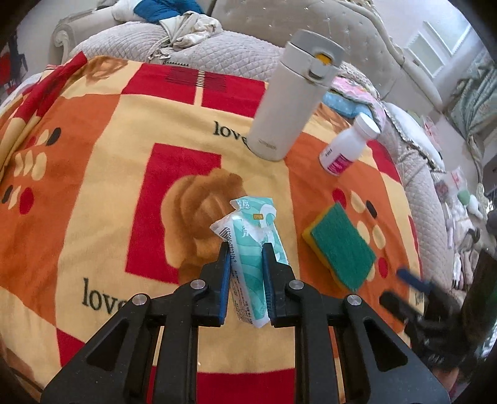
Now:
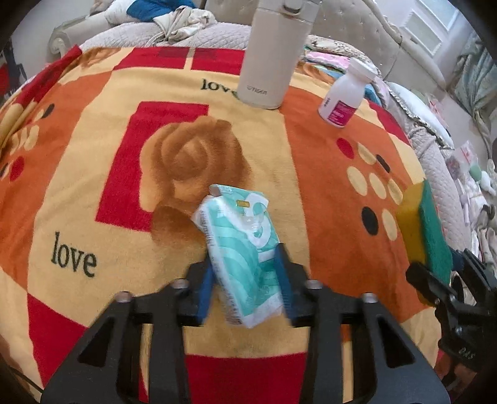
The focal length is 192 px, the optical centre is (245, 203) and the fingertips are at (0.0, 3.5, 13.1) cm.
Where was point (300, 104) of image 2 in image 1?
[304, 151]
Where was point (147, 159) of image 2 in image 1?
[168, 216]
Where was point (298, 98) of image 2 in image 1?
[303, 144]
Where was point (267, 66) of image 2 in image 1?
[281, 124]
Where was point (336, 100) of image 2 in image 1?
[337, 153]
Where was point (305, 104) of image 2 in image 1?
[308, 152]
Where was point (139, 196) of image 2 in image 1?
[164, 252]
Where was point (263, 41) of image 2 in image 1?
[281, 99]
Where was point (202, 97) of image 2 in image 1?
[215, 145]
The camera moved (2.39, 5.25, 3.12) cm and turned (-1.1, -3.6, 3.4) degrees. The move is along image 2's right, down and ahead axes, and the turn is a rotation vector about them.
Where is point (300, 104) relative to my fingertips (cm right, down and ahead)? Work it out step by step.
Same point in image 1: (304, 151)
Lens distortion: too large to triangulate
Estimated depth ≈ 24.5 cm
Right of the camera ≈ 8.0 cm
Down from the camera ≈ -14.4 cm
Offset = (right, down, depth) − fingertips = (8.0, -14.4, 24.5) − (0.0, 3.5, 13.1) = (8.0, -17.9, 11.4) cm
Would the fingertips close on that exact spot? no
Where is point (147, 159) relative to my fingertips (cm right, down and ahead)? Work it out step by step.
Same point in image 1: (168, 216)
Lens distortion: too large to triangulate
Estimated depth ≈ 15.3 cm
Right of the camera ≈ -8.9 cm
Down from the camera ≈ -3.9 cm
Offset = (right, down, depth) − fingertips = (-8.9, -3.9, 15.3) − (0.0, 3.5, 13.1) = (-8.9, -7.4, 2.2) cm
Would the fingertips close on that exact spot? no
